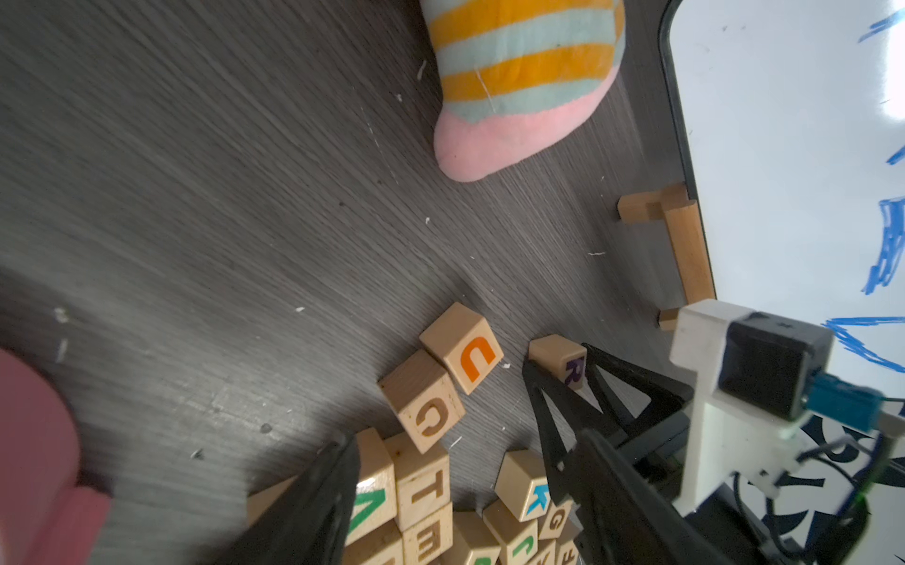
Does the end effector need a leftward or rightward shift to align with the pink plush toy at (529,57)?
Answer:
Right!
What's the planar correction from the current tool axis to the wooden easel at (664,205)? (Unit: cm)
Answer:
Move the gripper 14.6 centimetres right and 2.6 centimetres up.
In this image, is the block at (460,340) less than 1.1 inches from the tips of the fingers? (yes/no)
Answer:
No.
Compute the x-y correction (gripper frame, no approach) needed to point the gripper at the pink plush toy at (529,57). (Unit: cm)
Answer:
Move 2.3 centimetres right and 10.0 centimetres up.
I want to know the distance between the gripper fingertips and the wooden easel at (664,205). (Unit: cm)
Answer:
Something like 21.8 centimetres.
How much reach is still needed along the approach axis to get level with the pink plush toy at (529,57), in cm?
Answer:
Something like 6.2 centimetres.
